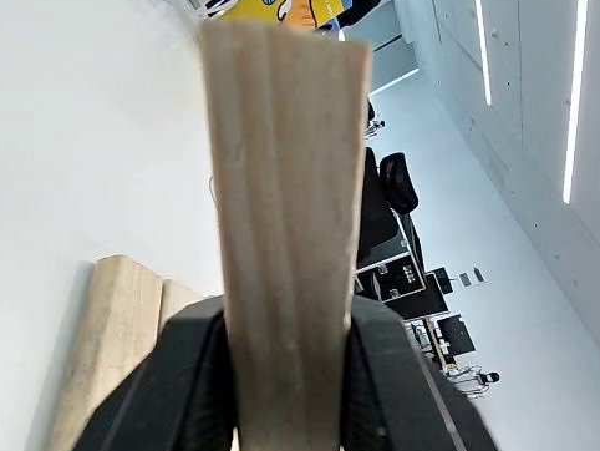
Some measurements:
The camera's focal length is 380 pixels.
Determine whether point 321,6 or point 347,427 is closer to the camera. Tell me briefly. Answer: Looks like point 347,427.
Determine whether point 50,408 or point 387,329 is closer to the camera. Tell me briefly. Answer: Looks like point 387,329.
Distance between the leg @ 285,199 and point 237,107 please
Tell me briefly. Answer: Around 1.6 centimeters, point to point.
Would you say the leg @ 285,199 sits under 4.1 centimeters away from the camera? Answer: No.
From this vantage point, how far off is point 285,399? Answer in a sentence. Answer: I'd estimate 7.0 centimeters.
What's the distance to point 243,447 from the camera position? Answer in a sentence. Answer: Point 243,447 sits about 7.4 centimeters away.
